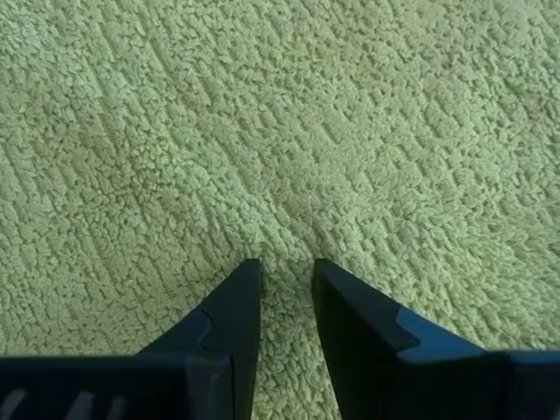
what is distance of the cloth at 285,271 to the camera
In millimeters, please. No need to be exact. Reply in plain English. -> From where the picture was taken, the cloth at 285,271 is about 105 mm away.
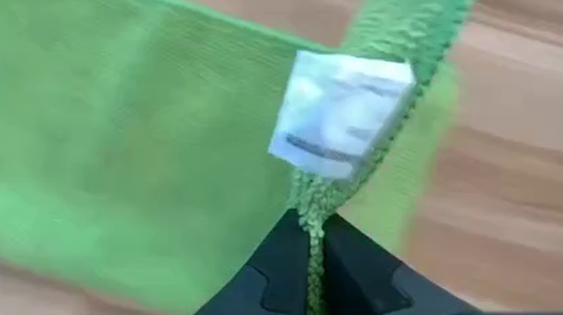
what is distance of the point at 194,290 to the camera
In millimeters, please. No need to be exact. Reply in plain English. -> From where the picture was taken, the point at 194,290 is about 228 mm away.
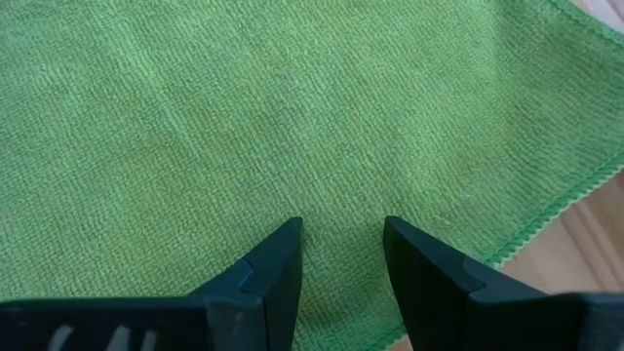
what is distance of the green towel at 292,107 to the camera
In millimeters, please. No need to be exact. Reply in plain English. -> From where the picture was taken, the green towel at 292,107 is about 120 mm away.
